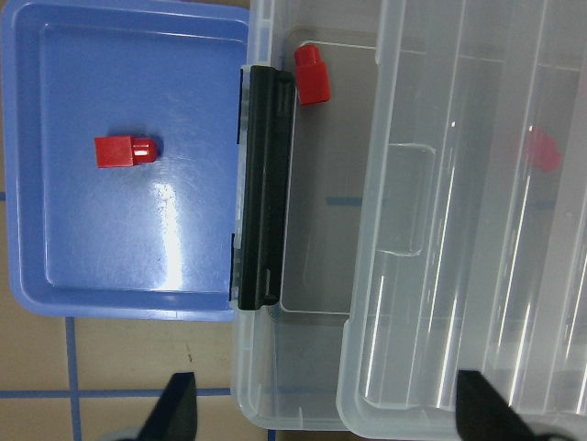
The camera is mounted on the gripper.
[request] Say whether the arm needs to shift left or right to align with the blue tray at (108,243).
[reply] Left
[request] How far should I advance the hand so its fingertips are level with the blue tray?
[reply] 32.0 cm
